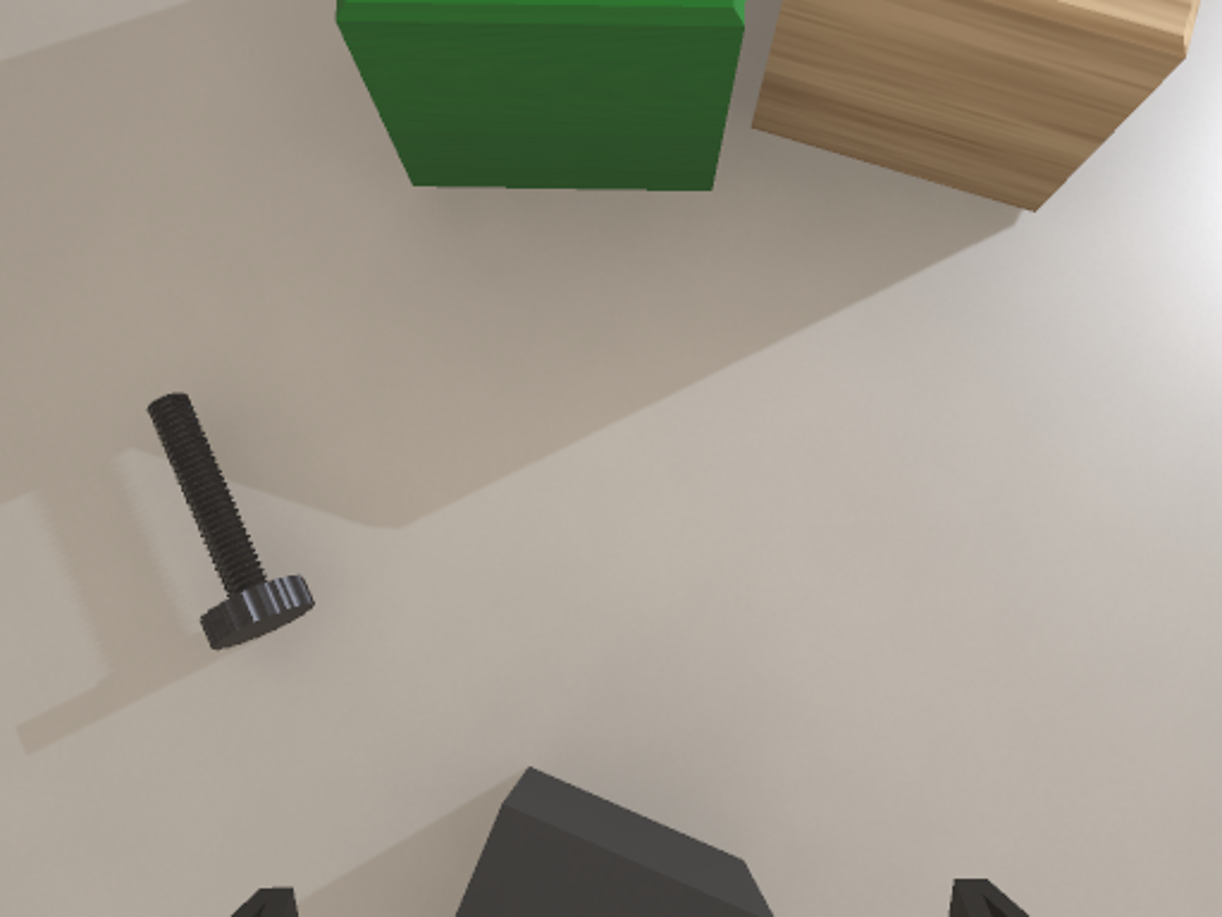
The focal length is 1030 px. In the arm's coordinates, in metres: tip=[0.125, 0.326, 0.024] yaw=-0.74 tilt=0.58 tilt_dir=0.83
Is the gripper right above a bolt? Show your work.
Bolt: pixel (225, 536)
Spot straight below the gripper: (623, 858)
Offset right in the image ≈ -0.054 m
Offset up in the image ≈ 0.044 m
Image right, in the arm's axes = (cos(yaw), sin(yaw)) = (cos(-0.74), sin(-0.74)) = (0.738, -0.674)
Image up, in the arm's axes = (-sin(yaw), cos(yaw)) = (0.674, 0.738)
Move = offset right × image right + offset up × image up = -0.054 × (0.738, -0.674) + 0.044 × (0.674, 0.738) = (-0.010, 0.069) m
Goal = tip + move = (0.125, 0.326) + (-0.010, 0.069) = (0.115, 0.395) m
Distance to move = √((-0.010)² + 0.069²) = 0.070 m
Lined up (within 0.02 m)? 0.070 ≥ 0.02, so no
